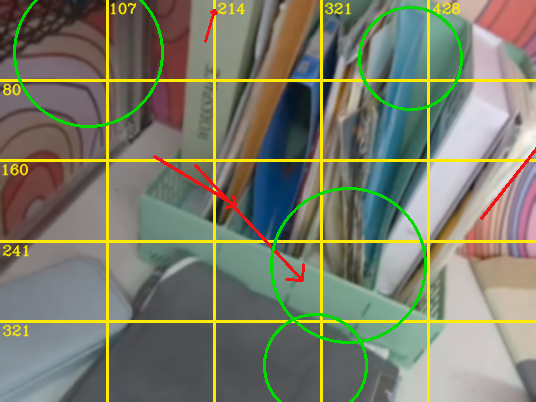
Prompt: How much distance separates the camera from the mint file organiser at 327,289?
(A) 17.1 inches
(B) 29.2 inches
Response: A

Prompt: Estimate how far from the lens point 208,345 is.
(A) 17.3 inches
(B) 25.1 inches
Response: A

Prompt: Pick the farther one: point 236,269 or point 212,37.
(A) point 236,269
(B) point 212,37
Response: A

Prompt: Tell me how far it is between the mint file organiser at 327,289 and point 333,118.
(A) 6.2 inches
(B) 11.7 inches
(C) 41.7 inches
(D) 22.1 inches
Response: A

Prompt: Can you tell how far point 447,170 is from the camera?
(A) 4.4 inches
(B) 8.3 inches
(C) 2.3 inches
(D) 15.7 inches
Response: D

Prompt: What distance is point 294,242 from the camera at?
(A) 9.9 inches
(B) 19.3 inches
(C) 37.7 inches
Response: B

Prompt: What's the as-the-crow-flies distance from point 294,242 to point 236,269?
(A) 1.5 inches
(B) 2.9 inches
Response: B

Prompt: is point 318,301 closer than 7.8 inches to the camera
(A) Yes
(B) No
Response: B

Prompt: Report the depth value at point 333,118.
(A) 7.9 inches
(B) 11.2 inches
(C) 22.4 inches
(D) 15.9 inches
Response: D

